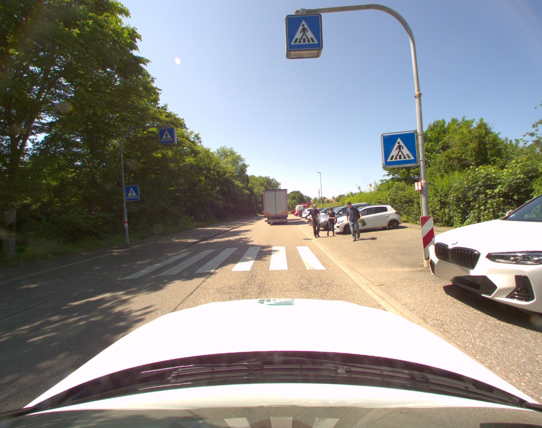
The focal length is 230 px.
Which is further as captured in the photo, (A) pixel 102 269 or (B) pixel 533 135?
(B) pixel 533 135

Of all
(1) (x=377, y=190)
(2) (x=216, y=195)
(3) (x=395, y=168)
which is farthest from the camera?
(2) (x=216, y=195)

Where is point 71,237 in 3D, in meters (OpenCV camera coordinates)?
(-10.10, 1.16, 11.67)

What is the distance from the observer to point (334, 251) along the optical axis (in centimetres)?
843

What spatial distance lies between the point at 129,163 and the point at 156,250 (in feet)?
31.8

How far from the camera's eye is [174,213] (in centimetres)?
2220

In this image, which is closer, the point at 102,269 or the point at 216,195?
the point at 102,269

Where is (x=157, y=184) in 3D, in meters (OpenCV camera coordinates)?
(-9.82, -2.53, 19.85)

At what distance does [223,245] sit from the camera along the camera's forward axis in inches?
438

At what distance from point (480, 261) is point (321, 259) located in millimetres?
4473

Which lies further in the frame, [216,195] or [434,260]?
[216,195]

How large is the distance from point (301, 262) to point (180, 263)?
3.86m

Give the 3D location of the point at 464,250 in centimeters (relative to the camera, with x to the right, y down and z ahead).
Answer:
(269, 50, 315)

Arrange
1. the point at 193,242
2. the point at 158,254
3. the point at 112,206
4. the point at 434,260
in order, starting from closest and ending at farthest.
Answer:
1. the point at 434,260
2. the point at 158,254
3. the point at 193,242
4. the point at 112,206

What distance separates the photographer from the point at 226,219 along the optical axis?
4118cm

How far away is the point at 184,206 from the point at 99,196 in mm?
14463

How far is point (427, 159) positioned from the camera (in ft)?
72.8

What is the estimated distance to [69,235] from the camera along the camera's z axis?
38.8ft

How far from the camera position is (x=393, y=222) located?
502 inches

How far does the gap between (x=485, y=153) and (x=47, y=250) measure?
23103 mm

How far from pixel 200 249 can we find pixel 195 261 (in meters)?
3.27

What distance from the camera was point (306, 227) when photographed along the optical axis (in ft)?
65.8

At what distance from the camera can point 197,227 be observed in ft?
82.9
